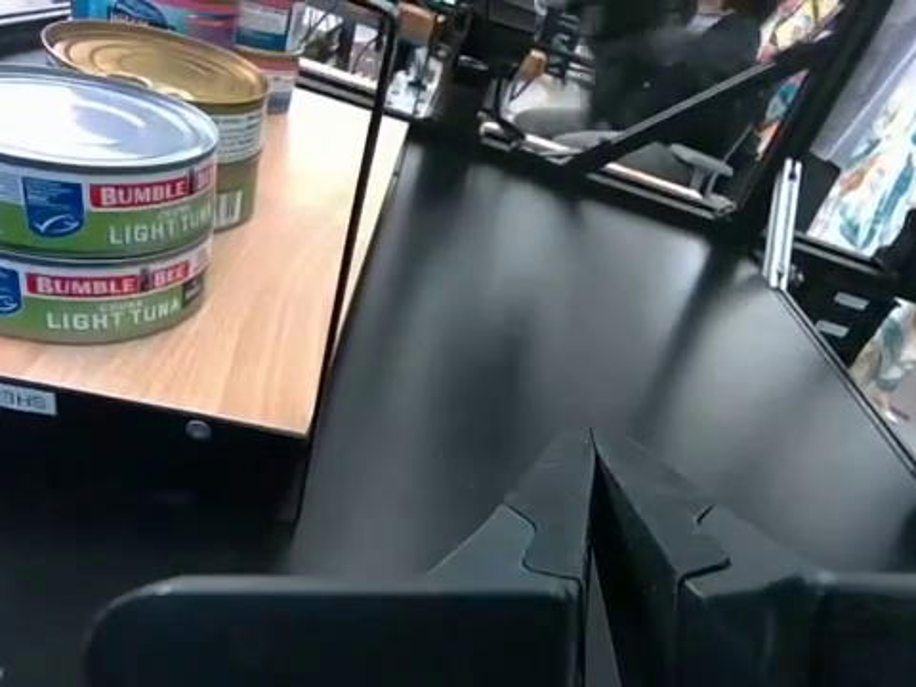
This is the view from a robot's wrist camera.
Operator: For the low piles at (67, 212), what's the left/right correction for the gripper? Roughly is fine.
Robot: Should be 15 centimeters to the left.
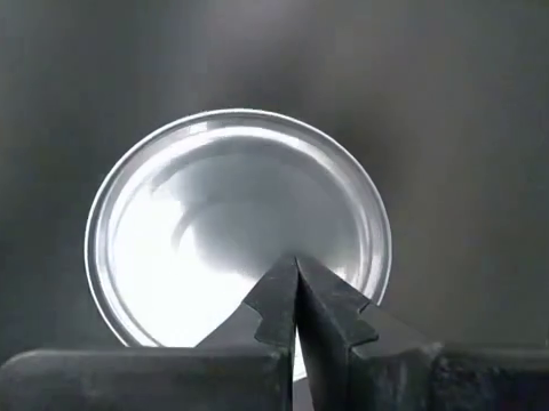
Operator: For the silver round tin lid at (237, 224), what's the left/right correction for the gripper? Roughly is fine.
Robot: Should be 2 centimeters to the left.
